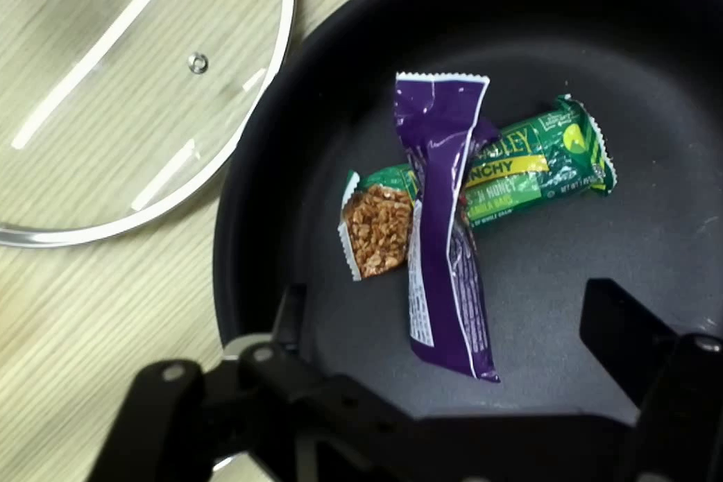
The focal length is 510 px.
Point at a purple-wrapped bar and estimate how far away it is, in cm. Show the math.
Pixel: (440, 215)
Edges: (446, 73), (446, 368)
Size in the image = 368 − 73 = 295 px
Physical size ≈ 13.7 cm
Depth = focal length × physical size / size in the image = 510 × 13.7 / 295 = 23.7 cm
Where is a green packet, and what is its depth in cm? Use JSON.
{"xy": [537, 166], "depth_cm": 24.0}
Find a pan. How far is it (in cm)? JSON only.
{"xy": [652, 243], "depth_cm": 26.1}
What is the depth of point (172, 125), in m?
0.277
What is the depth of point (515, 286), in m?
0.265
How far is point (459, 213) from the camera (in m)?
0.230
